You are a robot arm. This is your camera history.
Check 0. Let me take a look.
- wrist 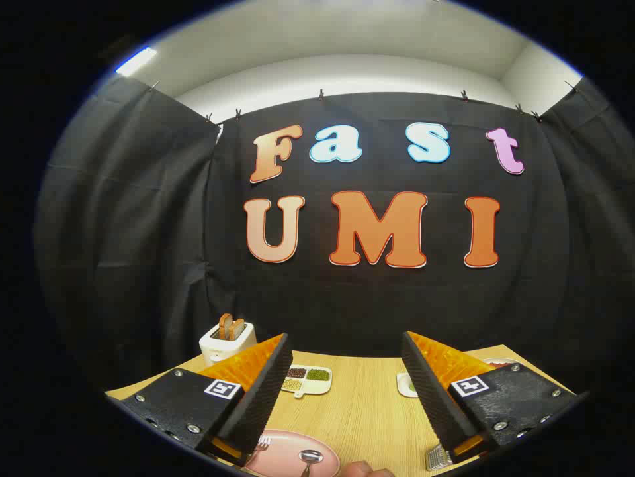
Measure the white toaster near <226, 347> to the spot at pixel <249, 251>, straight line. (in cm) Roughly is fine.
55 centimeters

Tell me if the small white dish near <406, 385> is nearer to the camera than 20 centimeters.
no

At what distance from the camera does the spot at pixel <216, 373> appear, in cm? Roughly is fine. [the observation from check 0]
8 centimeters

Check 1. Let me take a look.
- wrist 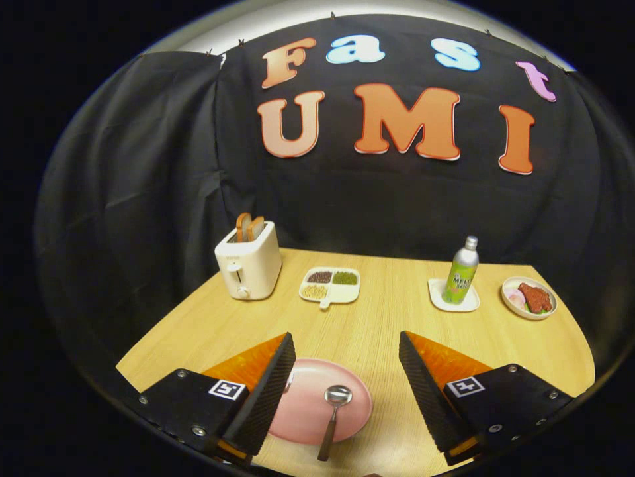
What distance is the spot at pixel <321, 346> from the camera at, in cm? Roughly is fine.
37 centimeters

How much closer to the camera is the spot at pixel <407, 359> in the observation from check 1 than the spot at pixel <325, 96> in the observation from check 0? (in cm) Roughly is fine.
77 centimeters

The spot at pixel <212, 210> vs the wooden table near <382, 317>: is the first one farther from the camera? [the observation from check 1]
yes

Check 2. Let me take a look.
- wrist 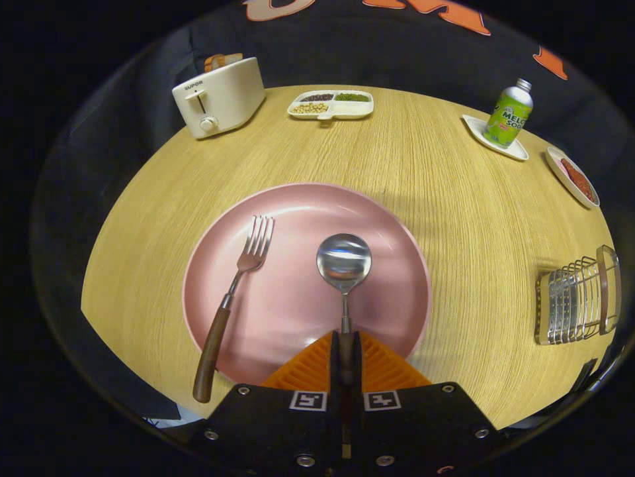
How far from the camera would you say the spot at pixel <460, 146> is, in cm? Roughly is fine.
27 centimeters

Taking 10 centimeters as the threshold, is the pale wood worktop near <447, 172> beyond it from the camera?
yes

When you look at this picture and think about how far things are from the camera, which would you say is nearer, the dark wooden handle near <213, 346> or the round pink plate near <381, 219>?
the dark wooden handle

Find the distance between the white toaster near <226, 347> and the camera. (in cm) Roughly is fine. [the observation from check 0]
44 centimeters

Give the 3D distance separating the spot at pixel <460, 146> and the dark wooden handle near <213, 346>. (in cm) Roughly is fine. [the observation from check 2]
43 centimeters

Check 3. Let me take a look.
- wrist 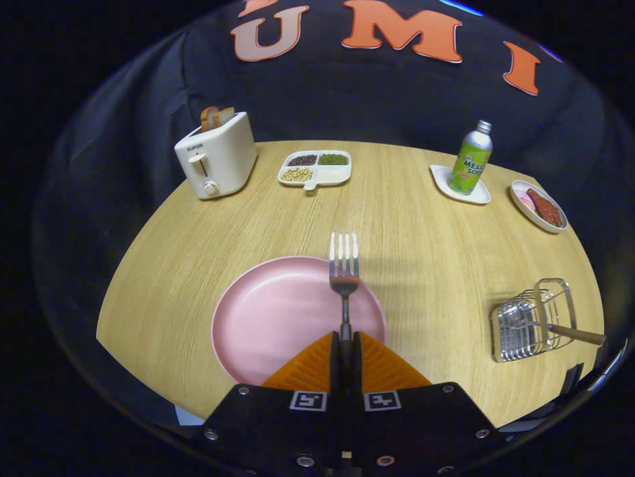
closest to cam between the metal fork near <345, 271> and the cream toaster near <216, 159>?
the metal fork

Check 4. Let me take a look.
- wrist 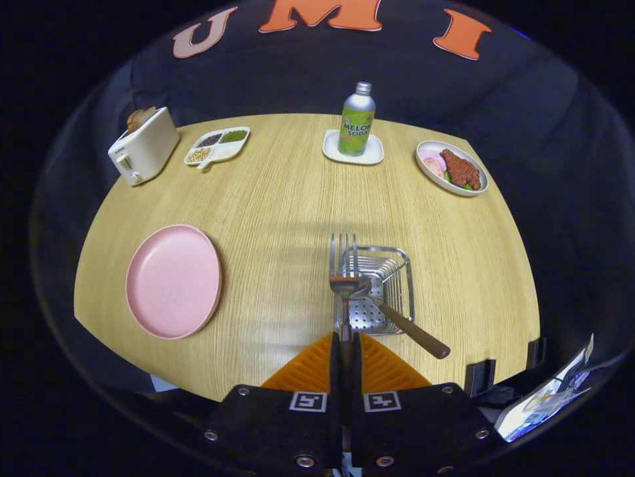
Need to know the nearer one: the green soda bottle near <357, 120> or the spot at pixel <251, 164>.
the green soda bottle near <357, 120>

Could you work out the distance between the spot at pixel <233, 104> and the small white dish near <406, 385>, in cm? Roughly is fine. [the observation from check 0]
181 centimeters

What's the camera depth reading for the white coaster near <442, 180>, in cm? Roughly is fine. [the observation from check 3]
42 centimeters

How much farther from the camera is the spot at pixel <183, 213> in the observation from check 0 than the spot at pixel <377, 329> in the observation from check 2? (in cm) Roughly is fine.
76 centimeters

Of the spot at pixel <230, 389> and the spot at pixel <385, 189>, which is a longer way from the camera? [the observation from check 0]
the spot at pixel <385, 189>

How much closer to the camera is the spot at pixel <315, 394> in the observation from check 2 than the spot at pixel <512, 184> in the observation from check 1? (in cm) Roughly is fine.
43 centimeters

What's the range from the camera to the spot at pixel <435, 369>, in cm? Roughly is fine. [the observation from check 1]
8 centimeters

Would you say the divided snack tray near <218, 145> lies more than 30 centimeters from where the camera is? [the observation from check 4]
yes

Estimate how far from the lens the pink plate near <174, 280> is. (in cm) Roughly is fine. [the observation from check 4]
29 centimeters

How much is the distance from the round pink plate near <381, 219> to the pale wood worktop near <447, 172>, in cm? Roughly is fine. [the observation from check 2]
15 centimeters

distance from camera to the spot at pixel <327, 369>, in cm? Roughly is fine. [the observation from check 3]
9 centimeters

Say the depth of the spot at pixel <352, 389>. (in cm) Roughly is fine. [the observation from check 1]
26 centimeters

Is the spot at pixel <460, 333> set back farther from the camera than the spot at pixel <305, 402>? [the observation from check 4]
yes

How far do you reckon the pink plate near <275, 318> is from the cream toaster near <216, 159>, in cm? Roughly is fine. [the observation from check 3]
34 centimeters

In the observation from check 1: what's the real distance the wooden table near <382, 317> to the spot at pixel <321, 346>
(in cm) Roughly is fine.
15 centimeters

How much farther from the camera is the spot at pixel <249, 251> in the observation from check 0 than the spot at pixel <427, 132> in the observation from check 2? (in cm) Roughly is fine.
65 centimeters

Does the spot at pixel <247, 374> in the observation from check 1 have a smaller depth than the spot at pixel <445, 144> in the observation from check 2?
yes

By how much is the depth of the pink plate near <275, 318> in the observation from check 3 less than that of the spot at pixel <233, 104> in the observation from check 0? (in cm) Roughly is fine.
84 centimeters

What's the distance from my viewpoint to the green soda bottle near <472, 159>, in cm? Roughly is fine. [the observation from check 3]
31 centimeters

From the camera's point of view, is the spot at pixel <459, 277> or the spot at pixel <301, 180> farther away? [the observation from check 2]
the spot at pixel <301, 180>

